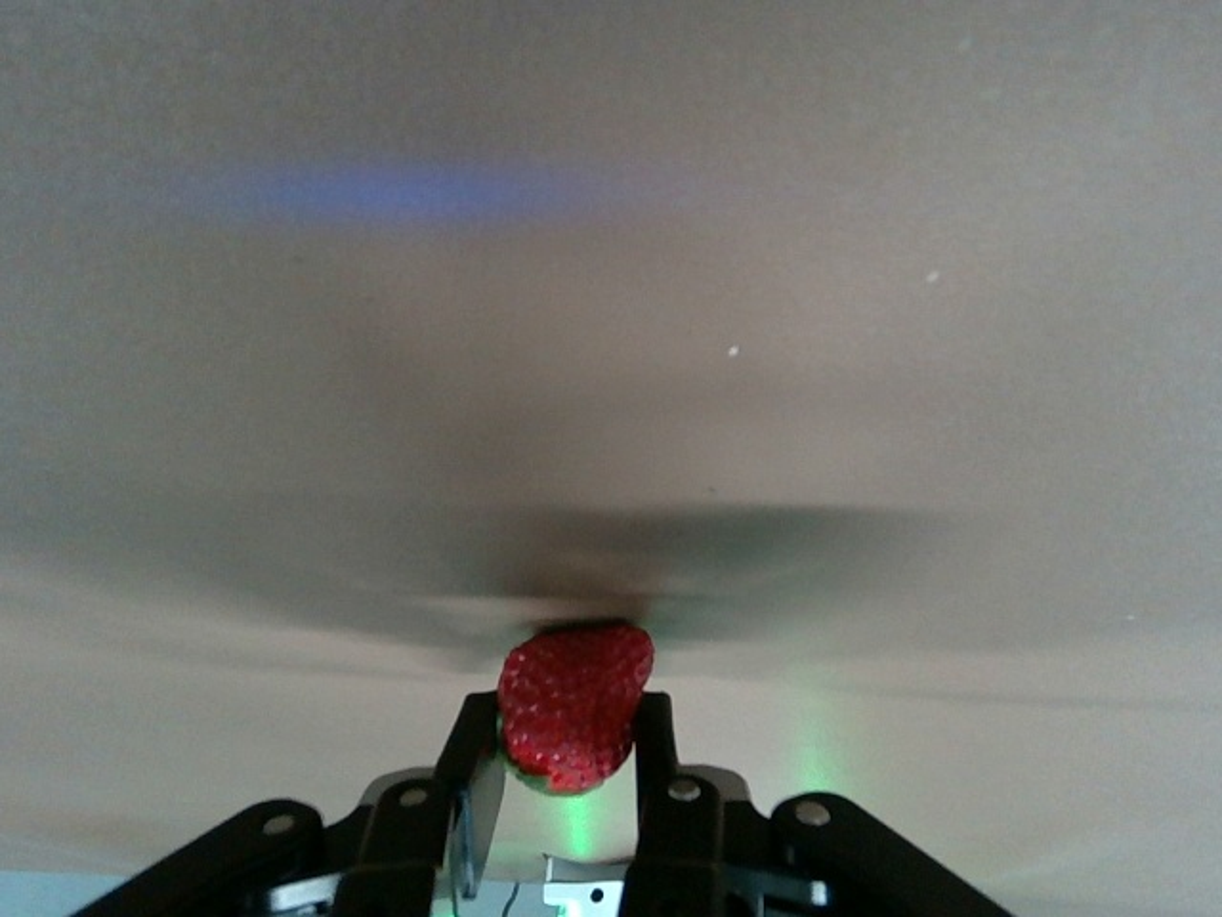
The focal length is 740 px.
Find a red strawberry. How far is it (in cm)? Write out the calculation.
Location: (575, 694)
Endpoints: (575, 623), (575, 795)
Apparent size = 795 - 623 = 172 px
True size ≈ 3.3 cm
Distance = focal length × true size / apparent size = 740 × 3.3 / 172 = 14.2 cm
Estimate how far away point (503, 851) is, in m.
0.429
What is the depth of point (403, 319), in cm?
8.5
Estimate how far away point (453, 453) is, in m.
0.106
